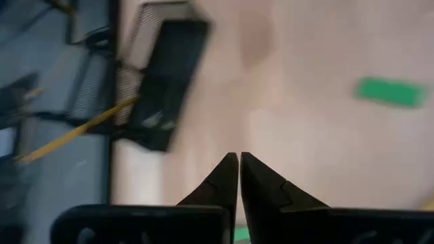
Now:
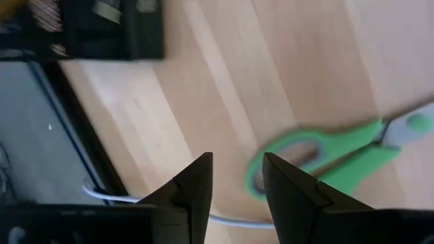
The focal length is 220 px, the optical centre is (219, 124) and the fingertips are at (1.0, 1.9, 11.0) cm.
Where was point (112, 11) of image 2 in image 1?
[152, 123]
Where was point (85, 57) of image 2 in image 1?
[128, 139]
